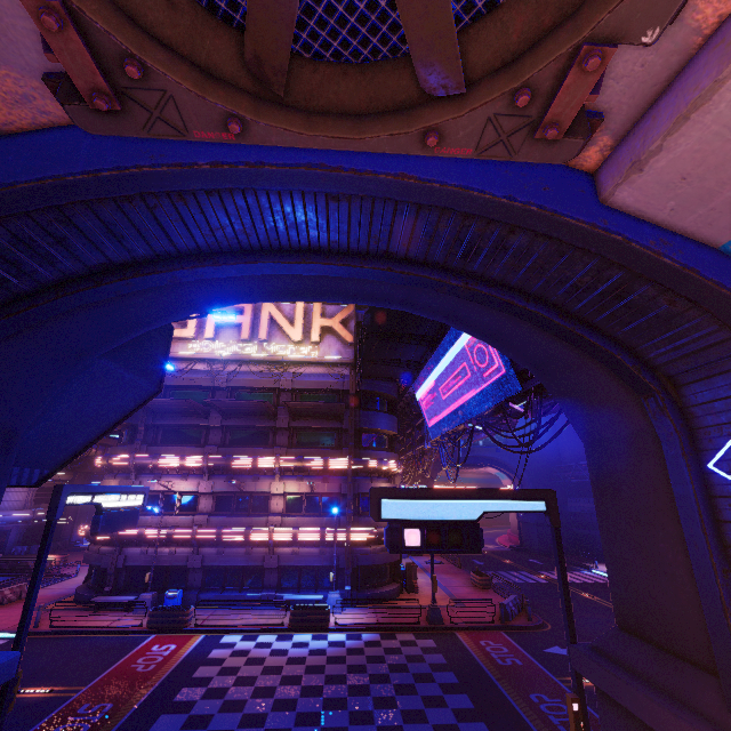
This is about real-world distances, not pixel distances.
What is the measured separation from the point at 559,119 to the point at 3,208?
6.58 metres

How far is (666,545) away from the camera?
666cm

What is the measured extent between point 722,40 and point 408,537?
10.3 metres

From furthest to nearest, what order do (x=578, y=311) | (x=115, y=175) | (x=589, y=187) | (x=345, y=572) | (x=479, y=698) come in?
(x=345, y=572)
(x=479, y=698)
(x=578, y=311)
(x=589, y=187)
(x=115, y=175)

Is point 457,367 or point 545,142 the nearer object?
point 545,142

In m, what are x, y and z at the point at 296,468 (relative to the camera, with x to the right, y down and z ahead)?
(-4.99, 7.46, 26.39)

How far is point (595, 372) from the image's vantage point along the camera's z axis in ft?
25.4

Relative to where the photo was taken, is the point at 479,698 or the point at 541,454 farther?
the point at 541,454

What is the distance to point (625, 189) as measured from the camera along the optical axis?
4648mm

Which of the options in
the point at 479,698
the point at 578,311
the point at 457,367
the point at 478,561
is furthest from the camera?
the point at 478,561

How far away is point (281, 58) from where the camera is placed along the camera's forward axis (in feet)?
11.5

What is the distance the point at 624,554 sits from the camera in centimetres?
764

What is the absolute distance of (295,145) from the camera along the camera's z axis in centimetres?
400

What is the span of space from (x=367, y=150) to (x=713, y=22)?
3.44 m

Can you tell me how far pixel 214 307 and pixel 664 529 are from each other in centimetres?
1079

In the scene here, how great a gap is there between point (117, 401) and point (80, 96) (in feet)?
36.3

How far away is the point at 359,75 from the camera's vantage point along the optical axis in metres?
3.89

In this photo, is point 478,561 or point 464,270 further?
point 478,561

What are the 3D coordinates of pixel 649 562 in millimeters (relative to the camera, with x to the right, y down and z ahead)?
(5448, 3782, 7016)

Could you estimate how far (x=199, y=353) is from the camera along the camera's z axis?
89.9ft

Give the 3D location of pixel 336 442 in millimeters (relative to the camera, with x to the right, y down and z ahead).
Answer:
(-2234, 5913, 28031)

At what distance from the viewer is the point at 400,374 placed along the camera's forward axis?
2794cm

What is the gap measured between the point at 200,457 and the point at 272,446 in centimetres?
495
